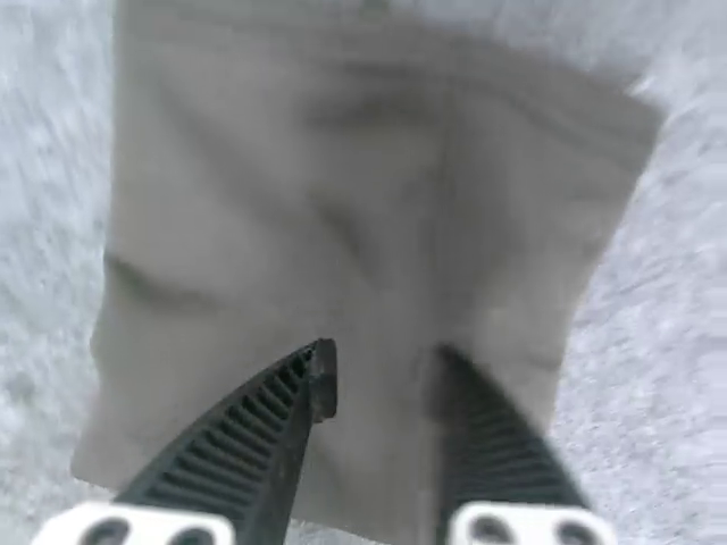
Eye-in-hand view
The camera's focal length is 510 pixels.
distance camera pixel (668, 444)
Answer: 19.7 cm
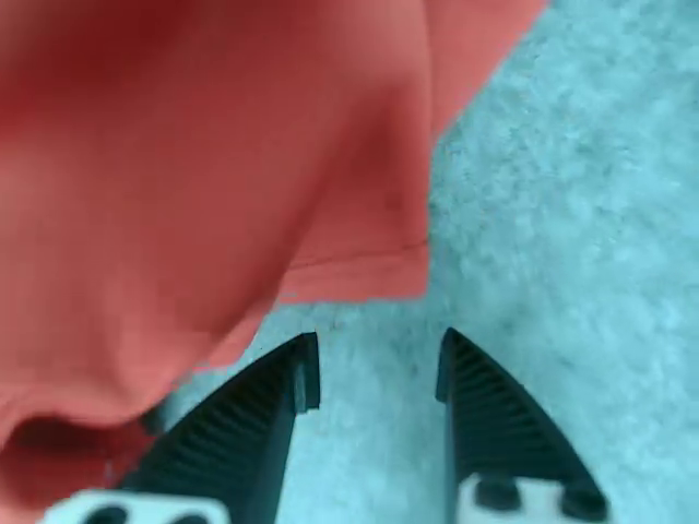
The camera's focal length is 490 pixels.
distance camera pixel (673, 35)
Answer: 13.7 cm
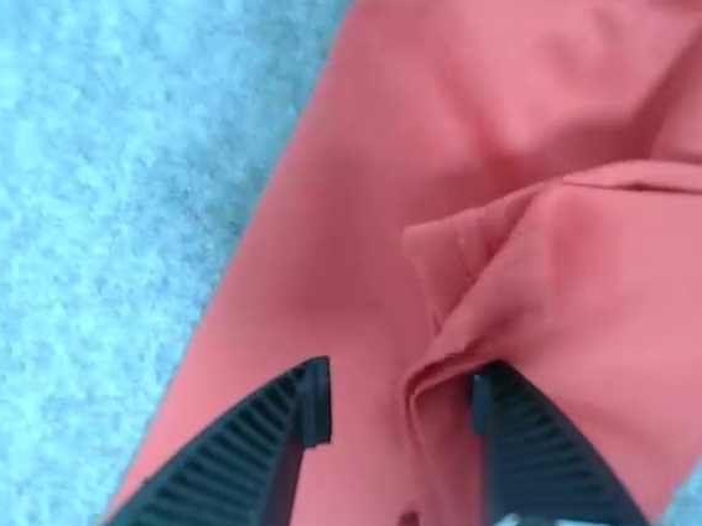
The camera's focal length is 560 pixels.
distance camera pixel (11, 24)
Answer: 18.2 cm
